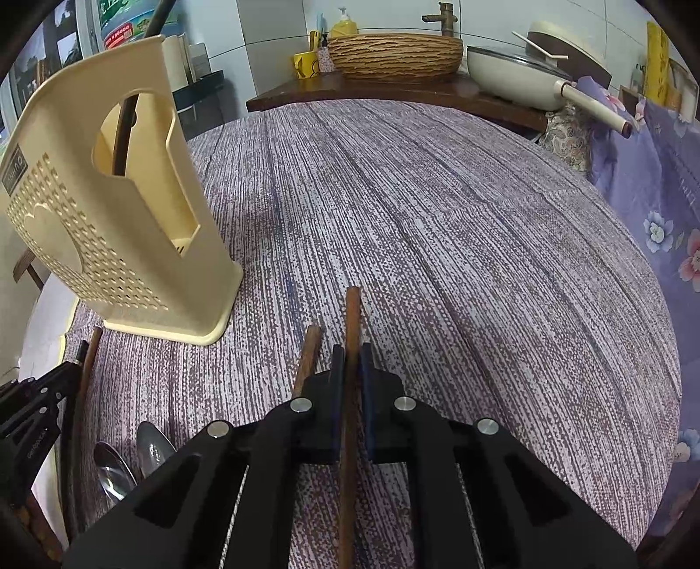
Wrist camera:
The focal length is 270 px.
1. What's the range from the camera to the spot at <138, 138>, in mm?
88mm.
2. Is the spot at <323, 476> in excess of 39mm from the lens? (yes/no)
Yes.
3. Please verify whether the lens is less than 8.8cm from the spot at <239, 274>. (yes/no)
No.
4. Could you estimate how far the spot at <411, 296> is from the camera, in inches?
5.8in.
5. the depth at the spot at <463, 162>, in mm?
242mm.
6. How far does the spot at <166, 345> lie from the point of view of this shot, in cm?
14.1cm.
